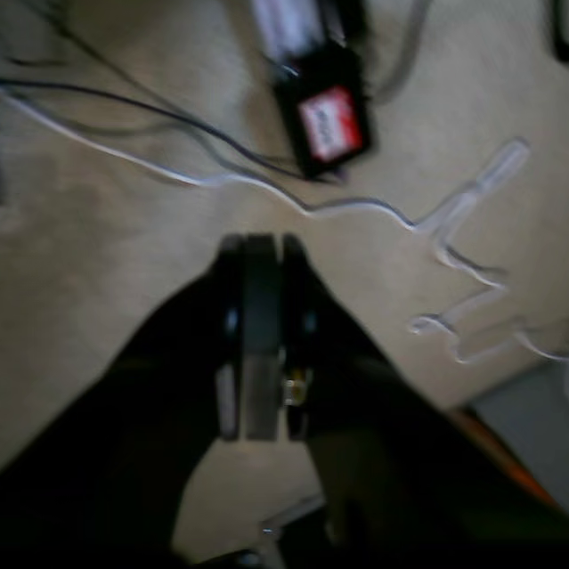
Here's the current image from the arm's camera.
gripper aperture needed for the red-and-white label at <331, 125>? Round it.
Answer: roughly 6 centimeters
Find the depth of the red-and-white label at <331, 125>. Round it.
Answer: roughly 58 centimeters
